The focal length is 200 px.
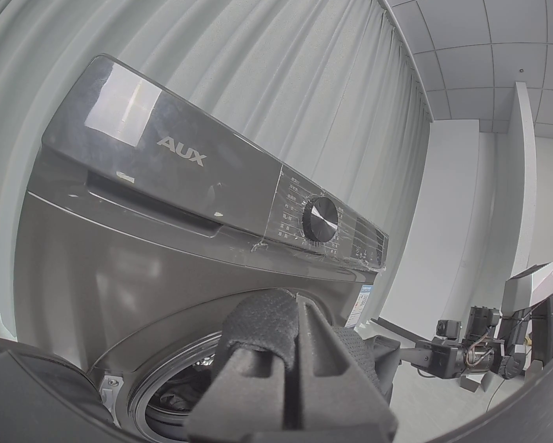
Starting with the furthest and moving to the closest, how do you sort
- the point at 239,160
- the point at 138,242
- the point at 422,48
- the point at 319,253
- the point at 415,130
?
the point at 415,130
the point at 422,48
the point at 319,253
the point at 239,160
the point at 138,242

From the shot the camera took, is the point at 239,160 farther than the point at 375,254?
No

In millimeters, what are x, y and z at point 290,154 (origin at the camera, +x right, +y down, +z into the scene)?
(64, -301, 890)

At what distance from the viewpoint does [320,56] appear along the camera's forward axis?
85.4cm

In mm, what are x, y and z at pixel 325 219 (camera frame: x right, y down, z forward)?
(64, -2, 263)

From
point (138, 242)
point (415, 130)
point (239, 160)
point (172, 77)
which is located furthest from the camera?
point (415, 130)

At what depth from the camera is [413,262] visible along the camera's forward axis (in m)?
2.194

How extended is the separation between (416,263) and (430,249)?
0.784 ft

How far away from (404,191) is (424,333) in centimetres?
167.9

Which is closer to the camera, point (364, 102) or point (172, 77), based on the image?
point (172, 77)

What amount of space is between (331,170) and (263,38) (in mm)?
749

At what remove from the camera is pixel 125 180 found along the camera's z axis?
12.9 centimetres

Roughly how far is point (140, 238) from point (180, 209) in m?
0.043

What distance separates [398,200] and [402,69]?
1388 mm

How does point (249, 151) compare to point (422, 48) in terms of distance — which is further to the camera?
point (422, 48)

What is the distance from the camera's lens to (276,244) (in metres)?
0.236

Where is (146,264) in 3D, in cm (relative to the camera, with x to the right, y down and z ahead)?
(-11.4, 4.1, 16.3)

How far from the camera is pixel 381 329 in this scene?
213.8cm

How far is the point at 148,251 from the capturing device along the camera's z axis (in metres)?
0.161

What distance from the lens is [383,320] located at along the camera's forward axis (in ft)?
7.385

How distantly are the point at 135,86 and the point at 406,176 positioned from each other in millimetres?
2372

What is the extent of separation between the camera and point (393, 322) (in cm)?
217.3

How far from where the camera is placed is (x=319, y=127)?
0.955 metres
